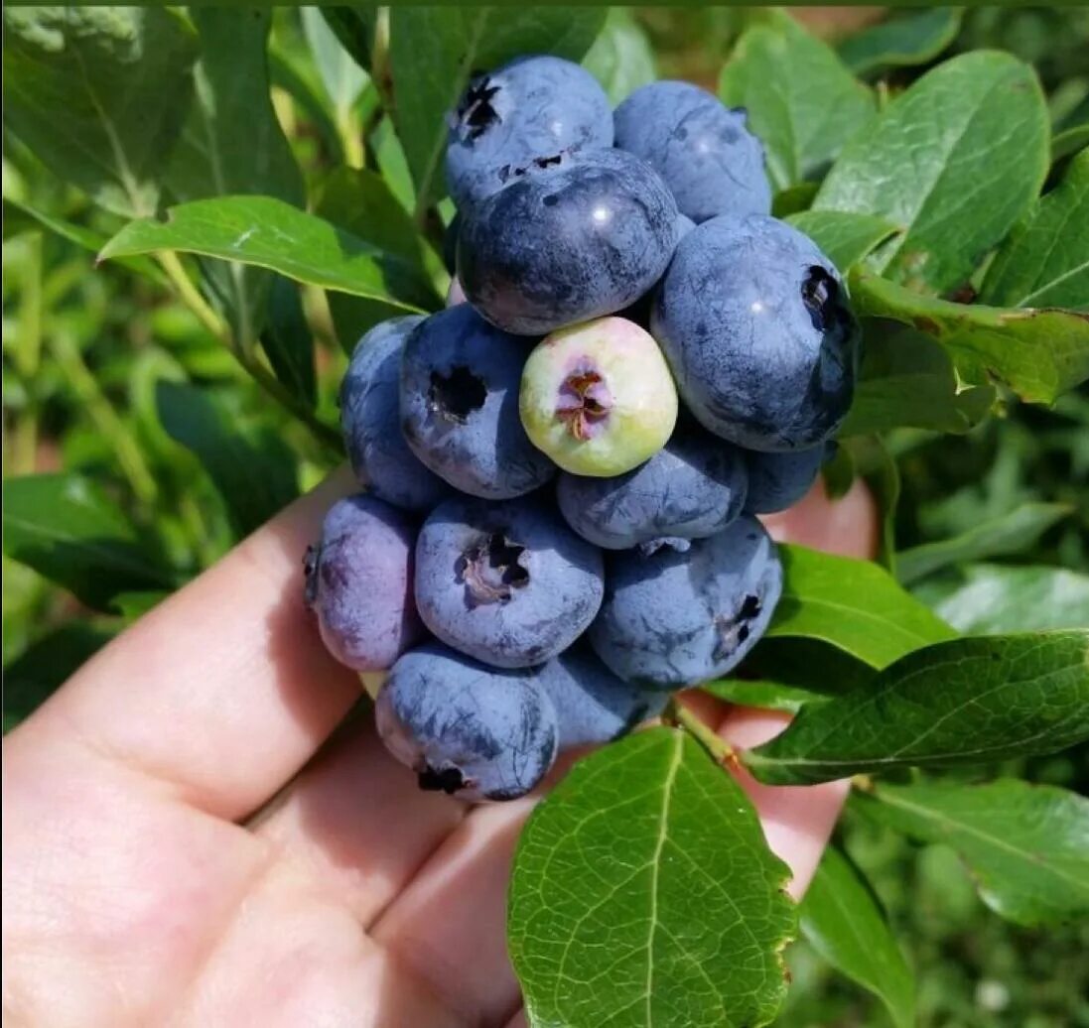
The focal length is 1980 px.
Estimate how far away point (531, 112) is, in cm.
17.8
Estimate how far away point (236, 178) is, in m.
0.213
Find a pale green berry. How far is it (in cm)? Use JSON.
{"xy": [598, 398], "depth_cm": 16.0}
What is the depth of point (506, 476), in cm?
17.0
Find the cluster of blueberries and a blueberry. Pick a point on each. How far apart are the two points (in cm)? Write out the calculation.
Cluster of blueberries: at (580, 433), depth ≈ 16.2 cm
Blueberry: at (758, 334), depth ≈ 16.0 cm
Difference in the image plane ≈ 1.6 cm
Depth difference = 16.2 − 16.0 = 0.2 cm
Straight-line distance = √(difference in the image plane² + depth difference²) = √(1.6² + 0.2²) = 1.6 cm
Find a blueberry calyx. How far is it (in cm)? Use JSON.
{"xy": [491, 570], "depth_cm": 17.5}
